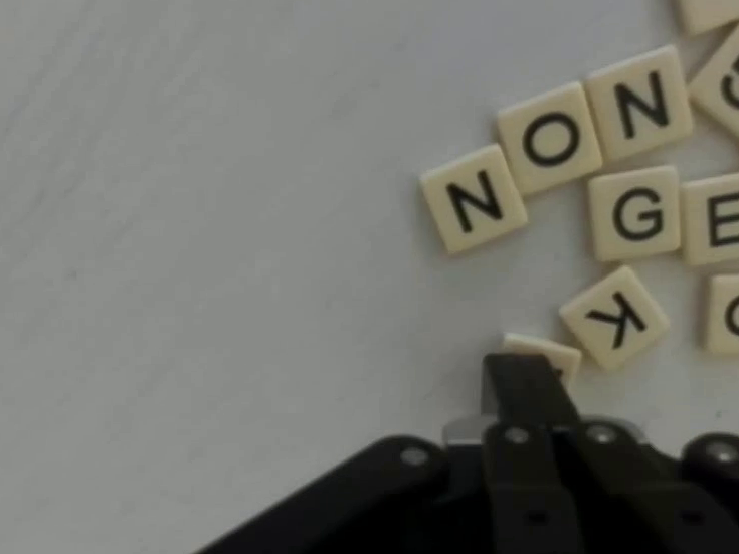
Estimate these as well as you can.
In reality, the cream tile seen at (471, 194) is 2 centimetres wide.
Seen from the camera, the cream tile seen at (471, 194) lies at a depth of 16 centimetres.
